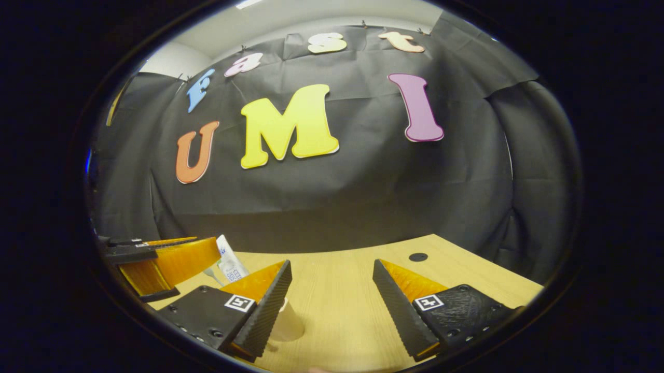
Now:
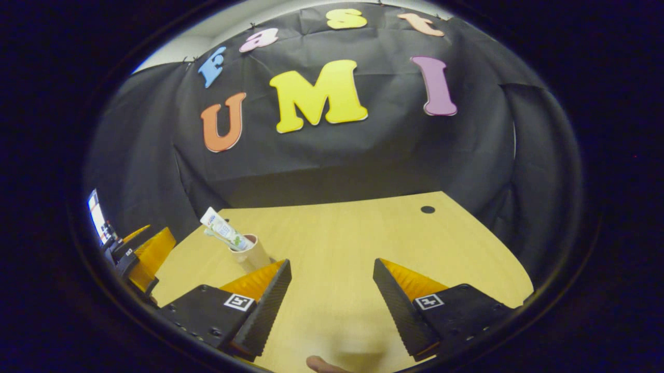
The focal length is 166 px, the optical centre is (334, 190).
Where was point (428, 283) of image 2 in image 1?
on the gripper
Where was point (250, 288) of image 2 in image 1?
on the gripper
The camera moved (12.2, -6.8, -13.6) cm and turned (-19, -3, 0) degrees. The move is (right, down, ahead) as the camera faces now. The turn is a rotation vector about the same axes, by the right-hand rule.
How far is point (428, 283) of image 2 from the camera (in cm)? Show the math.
Same point in image 1: it moves with the camera, so can't triangulate
Depth by eye ≈ 8.3 cm
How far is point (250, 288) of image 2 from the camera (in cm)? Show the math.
Same point in image 1: it moves with the camera, so can't triangulate
Depth by eye ≈ 8.1 cm
